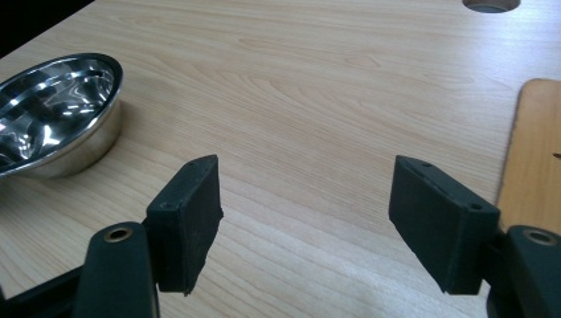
Question: Depth reading at the spot at pixel [372, 65]? Give it in centimeters. Number only.
Answer: 25.7

Question: What is the depth value of the spot at pixel [37, 89]? Give it in centimeters. Number only.
Answer: 25.9

Question: Distance from camera to the bowl: does it exceed 20cm?
Answer: yep

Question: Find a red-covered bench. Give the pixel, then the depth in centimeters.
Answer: not found

